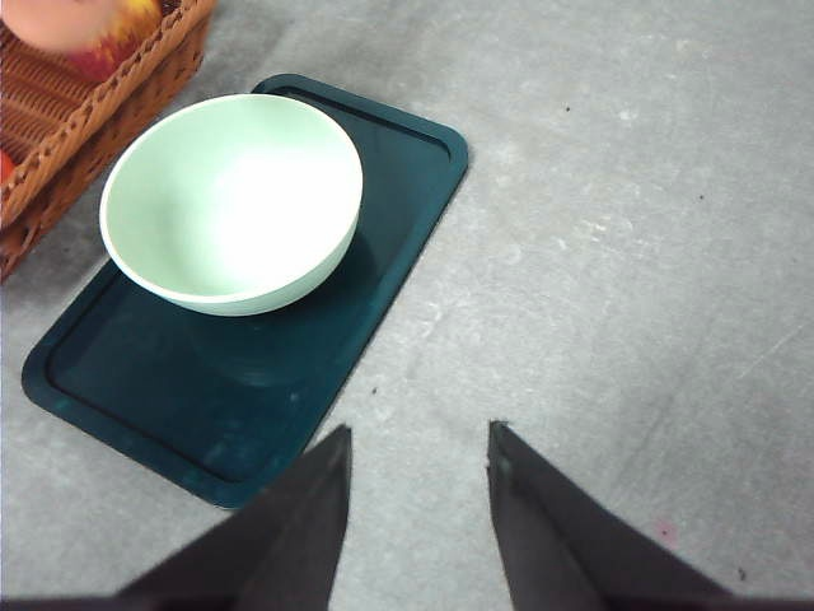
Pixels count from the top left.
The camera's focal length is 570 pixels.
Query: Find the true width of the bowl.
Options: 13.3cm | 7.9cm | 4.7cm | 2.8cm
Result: 13.3cm
